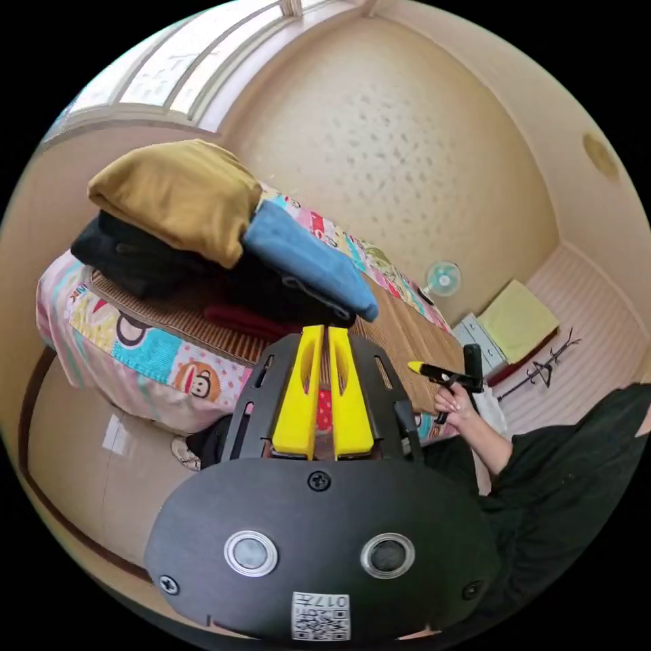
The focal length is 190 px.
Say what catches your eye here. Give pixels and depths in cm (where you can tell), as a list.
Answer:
- coat stand (542, 369)
- cartoon-print cover (156, 352): 27.5 cm
- small fan (442, 277): 201.3 cm

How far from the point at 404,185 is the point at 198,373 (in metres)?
2.368

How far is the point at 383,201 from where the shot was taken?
1.739 meters

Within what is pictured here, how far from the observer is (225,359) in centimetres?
35.9

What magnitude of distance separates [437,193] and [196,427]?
2728 millimetres

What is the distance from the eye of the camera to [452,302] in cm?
266.6

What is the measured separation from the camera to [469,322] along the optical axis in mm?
2734

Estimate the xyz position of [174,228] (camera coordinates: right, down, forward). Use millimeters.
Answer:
(-217, -148, 194)

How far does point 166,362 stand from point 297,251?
0.327 meters

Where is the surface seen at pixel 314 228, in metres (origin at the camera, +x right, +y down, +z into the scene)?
(-0.108, -0.836, 1.394)

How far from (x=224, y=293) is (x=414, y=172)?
2292 mm

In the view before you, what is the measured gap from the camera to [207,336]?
1.184 feet

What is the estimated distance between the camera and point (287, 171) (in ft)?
4.897

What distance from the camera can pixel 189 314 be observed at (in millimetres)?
356

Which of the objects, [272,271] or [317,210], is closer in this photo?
[272,271]

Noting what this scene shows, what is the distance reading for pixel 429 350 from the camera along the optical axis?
1144 mm

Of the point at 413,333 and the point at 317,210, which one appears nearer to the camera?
the point at 413,333

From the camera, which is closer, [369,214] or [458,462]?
[458,462]
